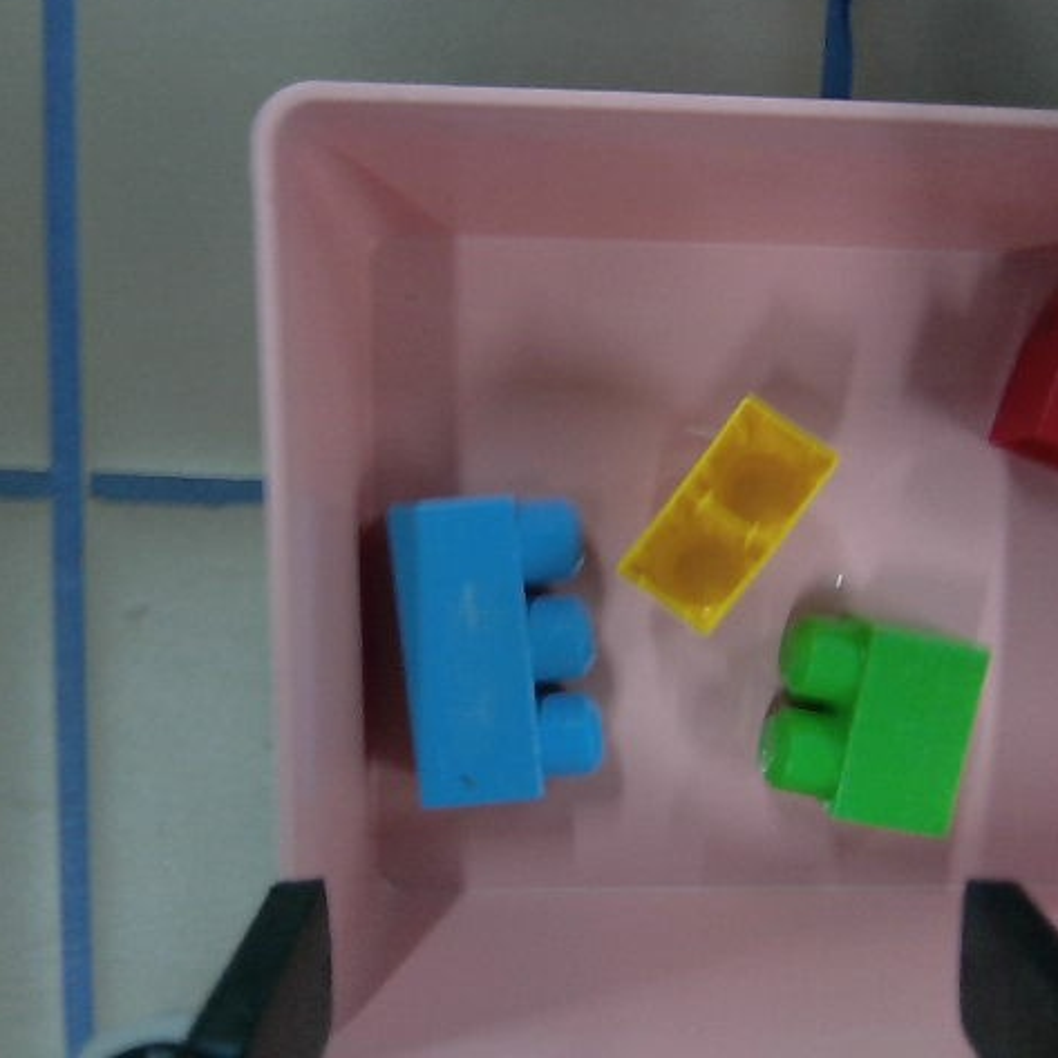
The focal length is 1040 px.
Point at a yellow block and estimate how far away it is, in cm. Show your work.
Location: (752, 486)
Opposite edges: (662, 603), (797, 425)
Span in pixels = √((797 - 662)² + (603 - 425)²) = 223 px
Real span ≈ 7.7 cm
Depth = focal length × real span / span in pixels = 1040 × 7.7 / 223 = 35.9 cm
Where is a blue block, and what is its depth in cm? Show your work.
Location: (484, 643)
Opposite edges: (481, 499), (515, 802)
Span in pixels = √((515 - 481)² + (802 - 499)²) = 305 px
Real span ≈ 10.3 cm
Depth = focal length × real span / span in pixels = 1040 × 10.3 / 305 = 35.1 cm
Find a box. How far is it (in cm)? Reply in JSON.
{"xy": [529, 291], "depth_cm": 38.5}
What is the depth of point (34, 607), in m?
0.427
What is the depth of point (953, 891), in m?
0.400
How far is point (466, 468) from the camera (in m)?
0.387
